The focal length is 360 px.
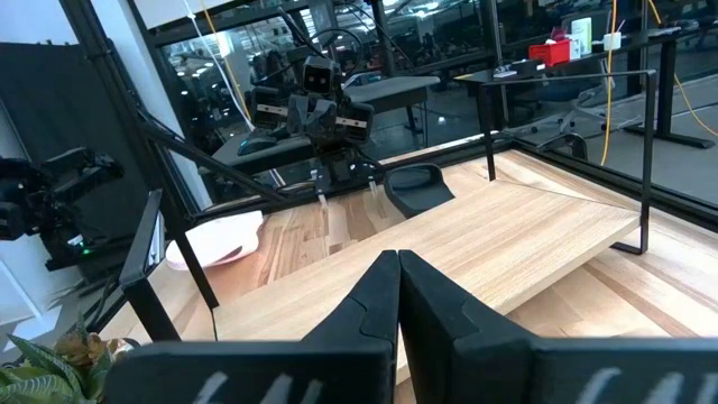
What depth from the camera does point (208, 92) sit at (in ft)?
12.090

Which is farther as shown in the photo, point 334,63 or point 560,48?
point 560,48

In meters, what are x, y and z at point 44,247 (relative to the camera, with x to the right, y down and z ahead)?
(-0.717, 0.100, 0.797)

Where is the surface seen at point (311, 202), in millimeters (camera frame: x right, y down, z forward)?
(-116, 0, 759)

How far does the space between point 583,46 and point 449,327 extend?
2.941 m

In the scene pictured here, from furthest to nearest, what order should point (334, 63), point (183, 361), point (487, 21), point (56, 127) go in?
point (487, 21)
point (56, 127)
point (334, 63)
point (183, 361)

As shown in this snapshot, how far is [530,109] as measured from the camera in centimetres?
388.0

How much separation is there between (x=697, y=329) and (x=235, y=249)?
588 mm

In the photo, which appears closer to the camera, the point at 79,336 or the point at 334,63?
the point at 79,336

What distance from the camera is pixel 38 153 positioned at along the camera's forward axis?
2.500 metres

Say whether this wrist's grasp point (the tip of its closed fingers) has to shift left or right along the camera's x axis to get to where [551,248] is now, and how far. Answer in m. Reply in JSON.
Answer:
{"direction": "right", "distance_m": 0.163}

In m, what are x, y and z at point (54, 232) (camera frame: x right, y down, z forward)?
(-0.643, 0.062, 0.739)

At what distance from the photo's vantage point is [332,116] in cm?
58.7

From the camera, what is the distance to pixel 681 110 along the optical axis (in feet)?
10.813

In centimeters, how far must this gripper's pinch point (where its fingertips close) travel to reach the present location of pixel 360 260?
29.2

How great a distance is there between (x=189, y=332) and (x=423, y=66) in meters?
3.764

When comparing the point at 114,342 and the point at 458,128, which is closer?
the point at 114,342

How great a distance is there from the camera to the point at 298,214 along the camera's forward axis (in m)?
0.713

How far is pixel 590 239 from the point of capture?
340mm

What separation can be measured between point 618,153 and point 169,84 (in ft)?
13.367

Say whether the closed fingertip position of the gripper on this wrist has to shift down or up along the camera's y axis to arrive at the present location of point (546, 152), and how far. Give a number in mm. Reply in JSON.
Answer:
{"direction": "up", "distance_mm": 112}

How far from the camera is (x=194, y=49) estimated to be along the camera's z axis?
354.6 centimetres

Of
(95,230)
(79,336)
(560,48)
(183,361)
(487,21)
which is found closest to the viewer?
(183,361)

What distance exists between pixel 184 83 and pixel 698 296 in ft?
13.592

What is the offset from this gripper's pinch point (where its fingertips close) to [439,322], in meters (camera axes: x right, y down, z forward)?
(0.002, 0.003, -0.044)

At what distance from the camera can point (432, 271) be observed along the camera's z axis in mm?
90

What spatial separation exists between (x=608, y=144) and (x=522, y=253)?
332.3 centimetres
